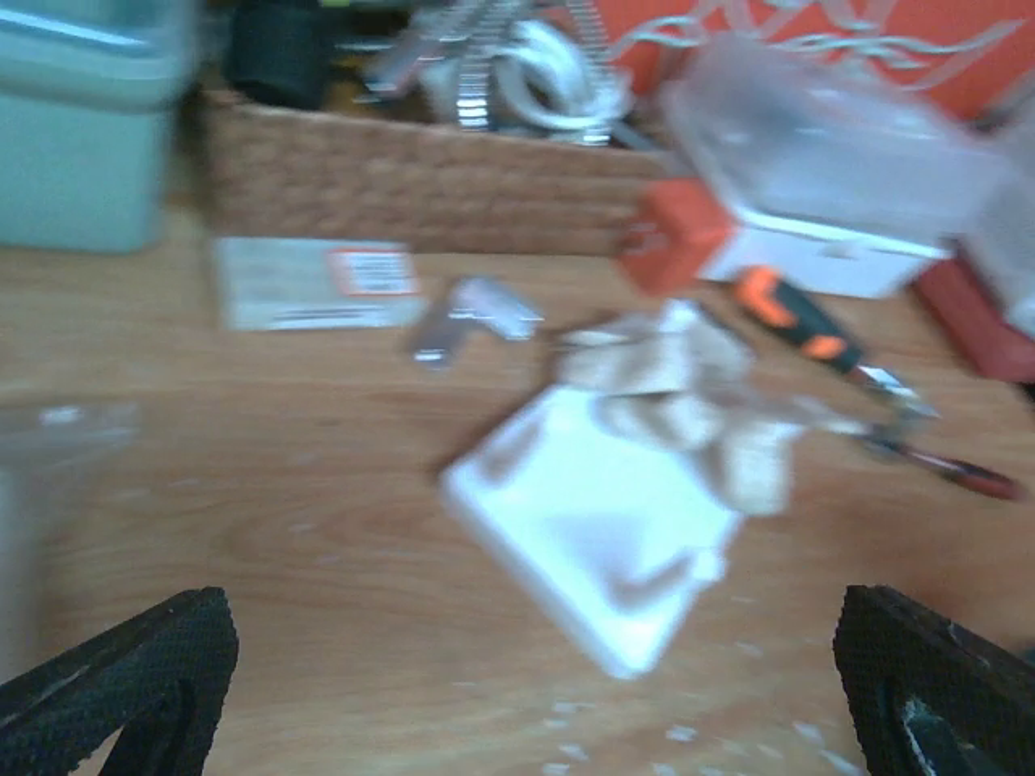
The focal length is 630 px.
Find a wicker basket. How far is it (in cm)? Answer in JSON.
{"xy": [296, 173], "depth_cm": 30.0}
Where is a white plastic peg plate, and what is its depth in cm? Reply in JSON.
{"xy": [608, 526], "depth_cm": 30.4}
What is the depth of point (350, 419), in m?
0.300
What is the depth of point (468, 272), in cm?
39.3
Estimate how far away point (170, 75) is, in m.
0.226
